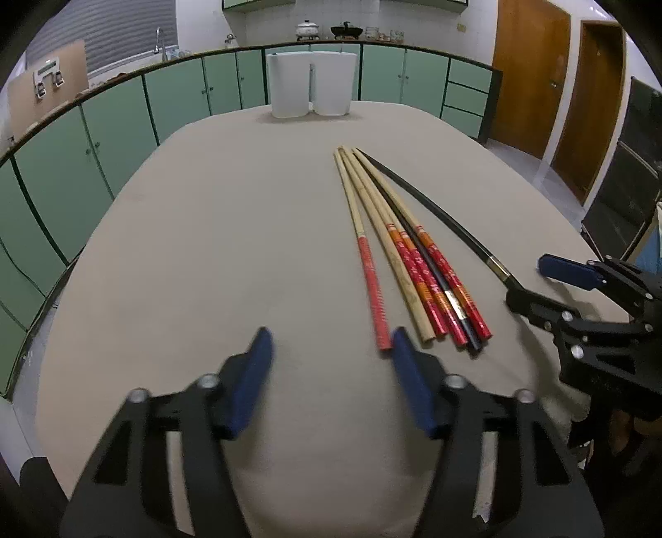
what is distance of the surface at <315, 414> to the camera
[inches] approximately 4.0 in
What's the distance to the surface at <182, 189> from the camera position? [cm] approximately 22.6 cm
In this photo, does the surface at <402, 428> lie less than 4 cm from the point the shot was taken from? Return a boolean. false
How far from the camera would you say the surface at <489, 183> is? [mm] approximately 248 mm
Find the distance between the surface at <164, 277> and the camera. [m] approximately 0.149 m
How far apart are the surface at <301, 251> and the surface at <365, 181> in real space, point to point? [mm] approximately 101 mm
